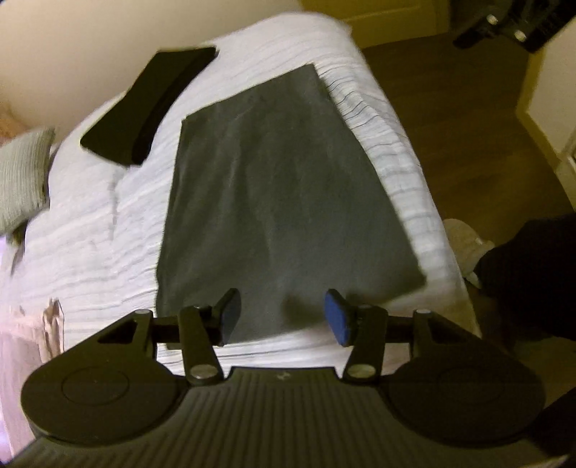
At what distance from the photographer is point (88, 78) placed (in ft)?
3.530

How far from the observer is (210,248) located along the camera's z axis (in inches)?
10.44

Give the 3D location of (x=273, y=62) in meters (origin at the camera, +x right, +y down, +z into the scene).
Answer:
(-0.025, -0.302, 0.406)

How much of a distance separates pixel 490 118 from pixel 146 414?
140.8 cm

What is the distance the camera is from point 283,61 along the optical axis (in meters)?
0.397

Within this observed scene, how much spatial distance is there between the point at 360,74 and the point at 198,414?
40.5cm

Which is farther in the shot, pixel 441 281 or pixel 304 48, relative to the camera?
pixel 304 48

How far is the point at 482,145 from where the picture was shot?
87.5cm

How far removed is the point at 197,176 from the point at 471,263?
0.793 metres

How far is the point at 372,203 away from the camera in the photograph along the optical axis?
226 millimetres

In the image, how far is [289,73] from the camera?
1.008 feet

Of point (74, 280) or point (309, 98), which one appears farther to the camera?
point (74, 280)

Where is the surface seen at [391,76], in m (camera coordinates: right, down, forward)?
(0.533, -0.797, 1.132)

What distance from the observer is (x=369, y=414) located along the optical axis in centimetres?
4.5

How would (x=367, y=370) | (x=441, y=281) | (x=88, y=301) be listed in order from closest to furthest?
(x=367, y=370) → (x=441, y=281) → (x=88, y=301)

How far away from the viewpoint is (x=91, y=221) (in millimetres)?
434

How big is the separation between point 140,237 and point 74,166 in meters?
0.425

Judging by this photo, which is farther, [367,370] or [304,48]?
[304,48]

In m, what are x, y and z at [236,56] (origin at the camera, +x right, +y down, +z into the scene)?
(-0.105, -0.365, 0.464)

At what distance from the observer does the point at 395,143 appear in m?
0.271

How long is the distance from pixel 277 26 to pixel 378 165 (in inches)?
17.95

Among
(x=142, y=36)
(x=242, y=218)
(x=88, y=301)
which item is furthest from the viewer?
(x=142, y=36)

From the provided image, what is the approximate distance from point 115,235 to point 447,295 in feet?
1.560
